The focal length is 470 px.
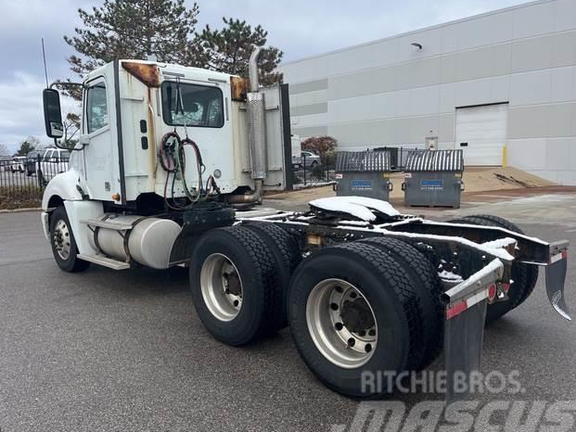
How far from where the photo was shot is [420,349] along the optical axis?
279 centimetres

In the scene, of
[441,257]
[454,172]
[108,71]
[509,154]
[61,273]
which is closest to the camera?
[441,257]

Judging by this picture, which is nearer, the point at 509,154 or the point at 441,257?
the point at 441,257

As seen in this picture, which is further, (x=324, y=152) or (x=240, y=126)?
(x=324, y=152)

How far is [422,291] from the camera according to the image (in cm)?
284

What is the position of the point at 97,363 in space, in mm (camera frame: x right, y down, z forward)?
(-1525, 1187, 3741)

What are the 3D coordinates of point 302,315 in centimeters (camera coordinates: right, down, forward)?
(11, 71, 334)

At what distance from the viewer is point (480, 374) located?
3447 millimetres

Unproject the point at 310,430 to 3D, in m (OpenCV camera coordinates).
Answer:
(0.13, 1.28, 2.77)

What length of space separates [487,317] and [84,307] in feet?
13.8

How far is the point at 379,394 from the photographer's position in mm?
2856

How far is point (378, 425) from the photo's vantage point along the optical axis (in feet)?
9.27

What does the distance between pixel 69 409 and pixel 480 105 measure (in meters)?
31.9

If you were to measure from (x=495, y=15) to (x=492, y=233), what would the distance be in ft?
100

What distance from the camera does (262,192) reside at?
6.51m

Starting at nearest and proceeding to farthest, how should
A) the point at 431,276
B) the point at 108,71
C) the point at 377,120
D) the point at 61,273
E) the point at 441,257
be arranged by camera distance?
the point at 431,276
the point at 441,257
the point at 108,71
the point at 61,273
the point at 377,120

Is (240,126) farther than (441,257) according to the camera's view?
Yes

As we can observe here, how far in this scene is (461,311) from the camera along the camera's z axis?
102 inches

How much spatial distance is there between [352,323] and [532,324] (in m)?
2.32

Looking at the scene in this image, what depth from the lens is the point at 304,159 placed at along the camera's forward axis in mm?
28638

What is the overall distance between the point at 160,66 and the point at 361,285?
12.8 feet

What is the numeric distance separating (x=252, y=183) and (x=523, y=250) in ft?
11.7

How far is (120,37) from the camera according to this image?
24.7m
